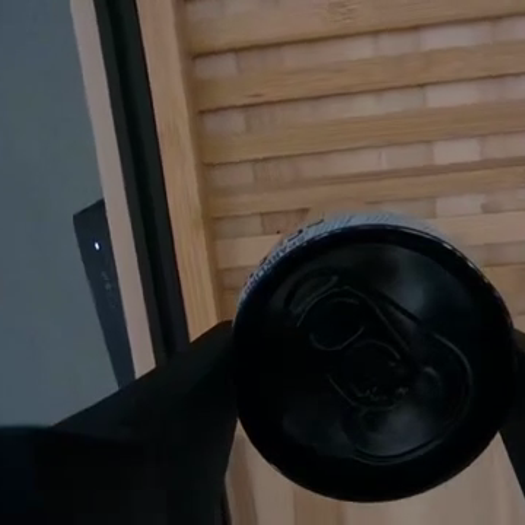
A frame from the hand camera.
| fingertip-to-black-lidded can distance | 2.1 centimetres. |
